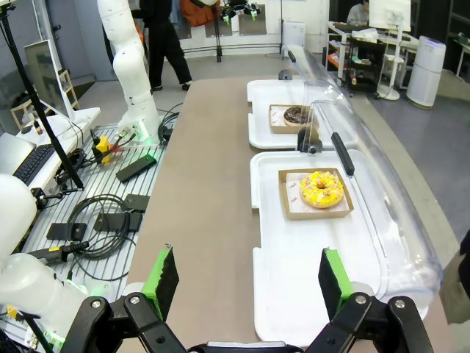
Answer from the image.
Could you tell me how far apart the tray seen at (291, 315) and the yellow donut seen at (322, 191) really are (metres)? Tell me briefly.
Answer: Around 0.269 m, point to point.
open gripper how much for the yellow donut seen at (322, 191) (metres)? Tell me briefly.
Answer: roughly 0.094 m
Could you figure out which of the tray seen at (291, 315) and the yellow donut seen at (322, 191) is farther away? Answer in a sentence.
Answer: The yellow donut is more distant.
